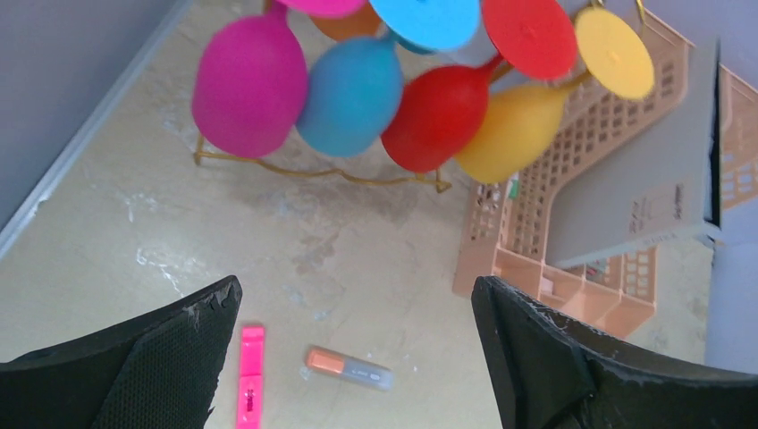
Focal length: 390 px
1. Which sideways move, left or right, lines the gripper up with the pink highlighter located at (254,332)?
left
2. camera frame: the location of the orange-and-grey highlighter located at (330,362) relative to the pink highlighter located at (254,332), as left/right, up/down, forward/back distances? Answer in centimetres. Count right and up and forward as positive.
[+8.5, -4.4, +2.5]
